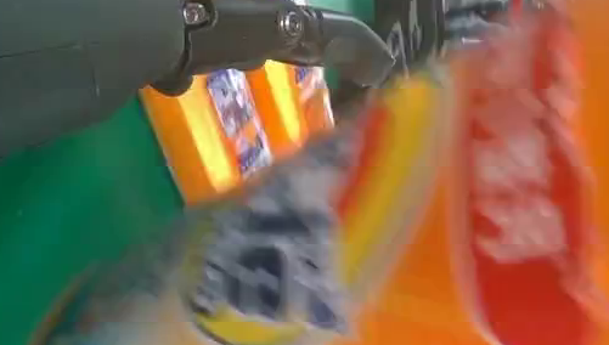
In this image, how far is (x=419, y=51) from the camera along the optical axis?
86.9 cm

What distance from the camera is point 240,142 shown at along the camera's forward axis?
1.170 ft

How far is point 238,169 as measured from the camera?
0.358 m

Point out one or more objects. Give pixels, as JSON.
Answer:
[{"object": "blurred bottle", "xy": [479, 280]}]

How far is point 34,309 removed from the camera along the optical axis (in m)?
0.275

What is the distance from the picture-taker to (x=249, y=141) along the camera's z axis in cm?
36.7

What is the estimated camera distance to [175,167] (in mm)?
346
